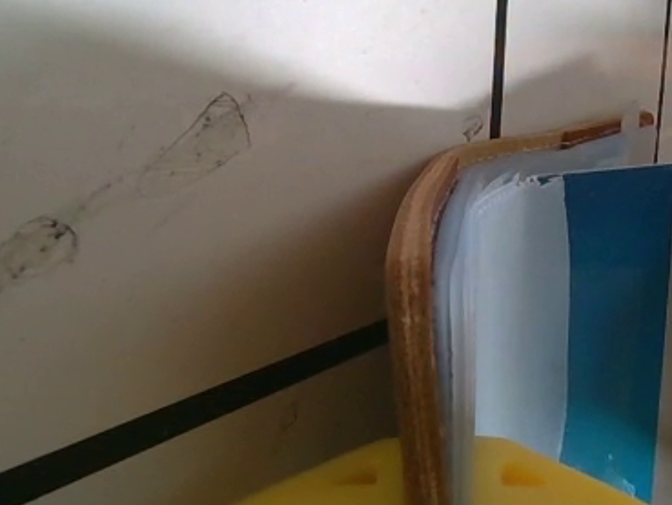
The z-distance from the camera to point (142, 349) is 3.1 in.
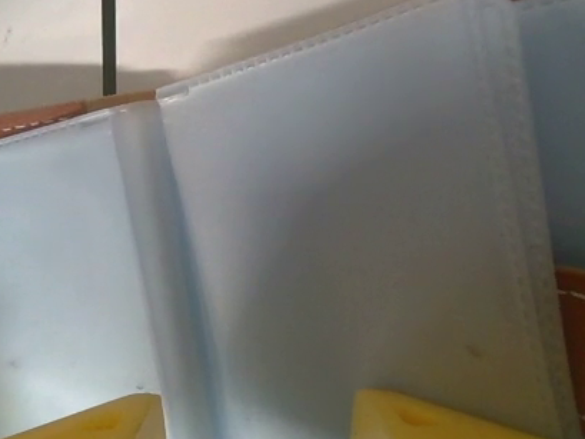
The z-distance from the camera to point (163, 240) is 4.0 in.
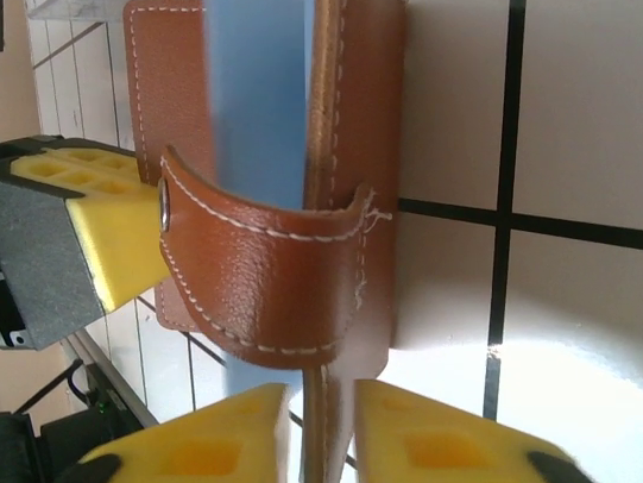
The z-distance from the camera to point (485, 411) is 5.0 in.
